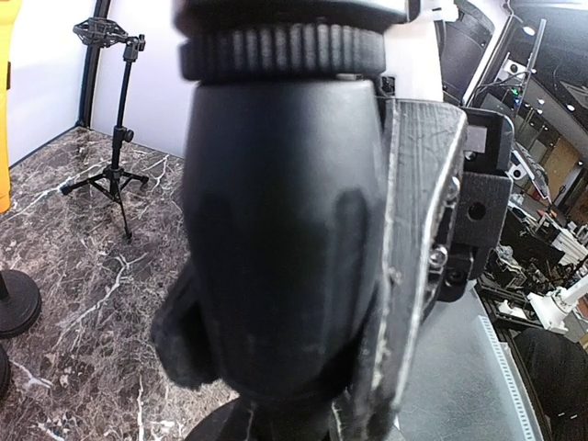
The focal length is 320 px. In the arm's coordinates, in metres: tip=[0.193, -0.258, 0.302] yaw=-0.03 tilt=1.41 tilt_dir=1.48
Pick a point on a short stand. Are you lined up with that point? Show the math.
Short stand: pixel (19, 291)
Where the gripper would land if lowered straight down: below the picture
Gap right in the picture ≈ -0.295 m
Gap up in the picture ≈ 0.161 m
Picture right, in the arm's axes = (cos(yaw), sin(yaw)) = (cos(-0.03), sin(-0.03)) = (1.000, -0.030)
Picture up, in the arm's axes = (-sin(yaw), cos(yaw)) = (0.030, 1.000)
Move = gap right · picture right + gap up · picture up = -0.295 · (1.000, -0.030) + 0.161 · (0.030, 1.000) = (-0.290, 0.170) m
Goal = tip + move = (0.193, -0.258) + (-0.290, 0.170) = (-0.097, -0.088) m
Length of the move = √((-0.290)² + 0.170²) = 0.336 m
Lined up (within 0.02 m)? 0.336 ≥ 0.02, so no
